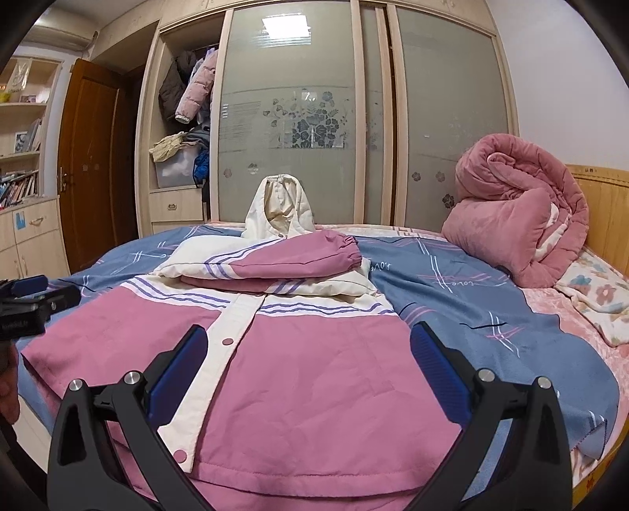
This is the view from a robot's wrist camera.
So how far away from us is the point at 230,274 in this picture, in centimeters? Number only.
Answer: 42.5
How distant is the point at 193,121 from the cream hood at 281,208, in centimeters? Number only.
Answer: 114.6
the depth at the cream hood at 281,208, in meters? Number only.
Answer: 0.780
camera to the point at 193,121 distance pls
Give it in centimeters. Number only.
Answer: 130.1
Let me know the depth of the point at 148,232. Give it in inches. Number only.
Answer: 53.4
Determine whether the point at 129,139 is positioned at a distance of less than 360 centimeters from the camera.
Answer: yes
